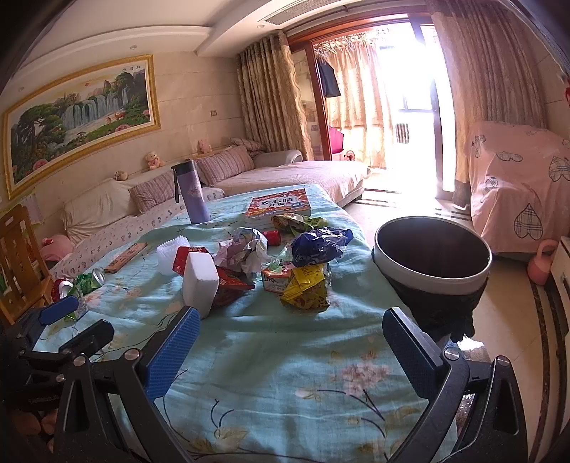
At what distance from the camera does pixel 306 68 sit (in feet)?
7.17

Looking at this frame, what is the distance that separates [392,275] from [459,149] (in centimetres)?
196.3

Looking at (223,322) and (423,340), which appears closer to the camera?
(423,340)

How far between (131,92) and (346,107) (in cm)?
330.0

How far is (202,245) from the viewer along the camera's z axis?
49.1 centimetres

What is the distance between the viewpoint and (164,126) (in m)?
2.04

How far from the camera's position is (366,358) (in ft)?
0.59

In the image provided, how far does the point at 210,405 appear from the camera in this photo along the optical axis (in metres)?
0.15

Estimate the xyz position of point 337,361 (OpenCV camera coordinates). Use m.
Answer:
(0.046, 0.113, 0.187)

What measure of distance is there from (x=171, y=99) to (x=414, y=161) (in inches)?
140.64

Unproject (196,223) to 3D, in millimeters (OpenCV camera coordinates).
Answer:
(-278, -62, 614)

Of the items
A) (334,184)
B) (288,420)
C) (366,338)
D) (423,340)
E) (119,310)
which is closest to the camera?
(423,340)

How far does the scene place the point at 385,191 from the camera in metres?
2.27

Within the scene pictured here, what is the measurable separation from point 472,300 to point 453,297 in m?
0.04

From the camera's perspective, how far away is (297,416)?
14.1cm

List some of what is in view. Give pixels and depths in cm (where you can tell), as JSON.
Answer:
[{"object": "blue bag", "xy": [318, 242], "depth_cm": 26.2}, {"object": "red wrapper", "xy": [228, 281], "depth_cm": 28.8}, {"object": "white foam block", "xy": [200, 281], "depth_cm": 22.0}, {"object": "bin", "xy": [431, 263], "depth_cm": 37.6}, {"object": "yellow wrapper", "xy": [306, 286], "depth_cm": 23.4}, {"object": "covered chair", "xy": [520, 188]}]

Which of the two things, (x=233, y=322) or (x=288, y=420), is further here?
(x=233, y=322)

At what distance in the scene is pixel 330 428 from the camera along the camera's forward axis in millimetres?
126
